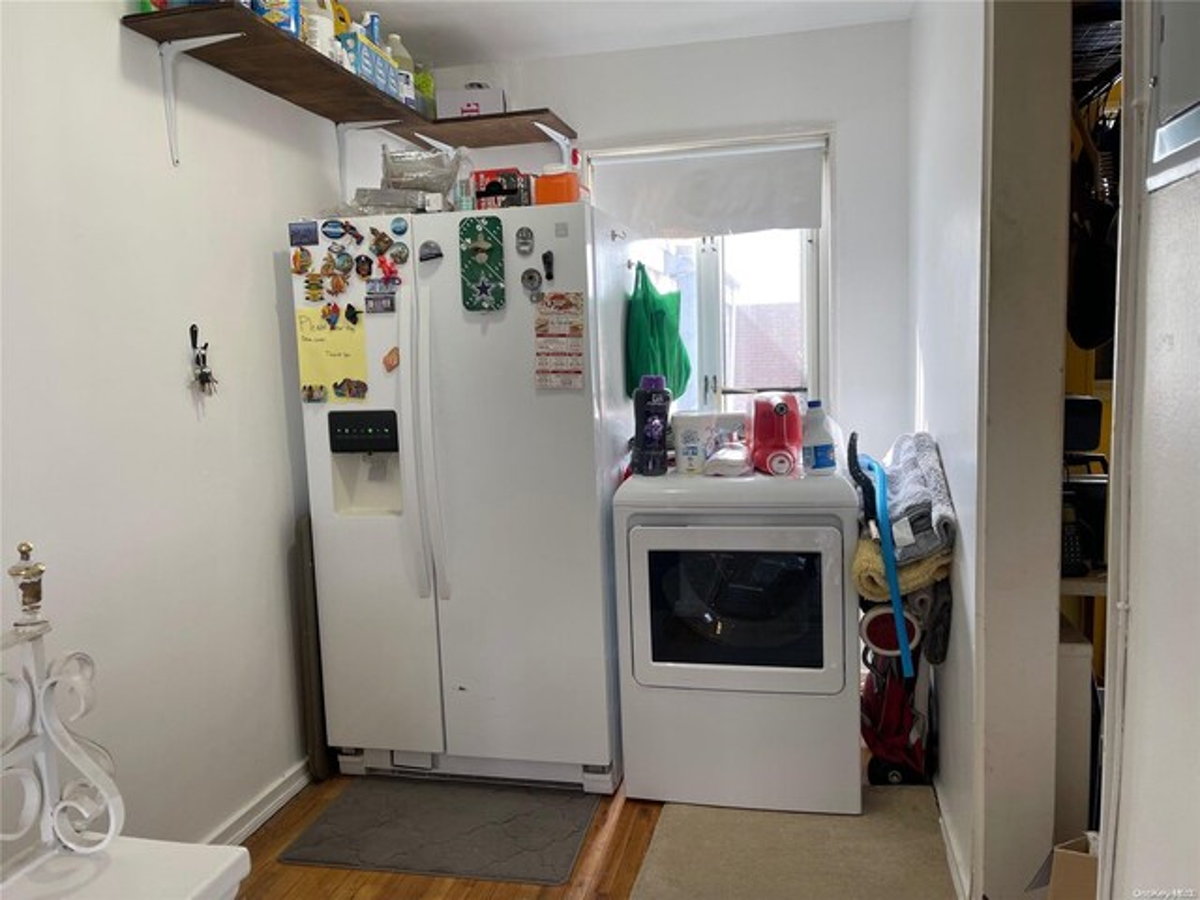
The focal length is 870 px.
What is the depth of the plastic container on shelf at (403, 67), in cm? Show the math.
Endpoints: (392, 33), (414, 103)
Actual span ≈ 24.4 cm
Apparent span = sqrt((414 - 392)^2 + (103 - 33)^2) = 73 px
Distance = focal length * actual span / apparent span = 870 * 24.4 / 73 = 290.8 cm
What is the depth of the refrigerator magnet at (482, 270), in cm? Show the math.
Endpoints: (480, 215), (484, 312)
Actual span ≈ 27.3 cm
Apparent span = sqrt((484 - 480)^2 + (312 - 215)^2) = 97 px
Distance = focal length * actual span / apparent span = 870 * 27.3 / 97 = 244.9 cm
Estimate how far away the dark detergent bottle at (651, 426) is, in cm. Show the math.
Endpoints: (653, 374), (650, 476)
Actual span ≈ 30.7 cm
Apparent span = sqrt((653 - 650)^2 + (476 - 374)^2) = 102 px
Distance = focal length * actual span / apparent span = 870 * 30.7 / 102 = 261.9 cm
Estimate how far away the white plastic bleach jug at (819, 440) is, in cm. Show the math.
Endpoints: (819, 400), (819, 473)
Actual span ≈ 20.7 cm
Apparent span = 473 - 400 = 73 px
Distance = focal length * actual span / apparent span = 870 * 20.7 / 73 = 246.7 cm
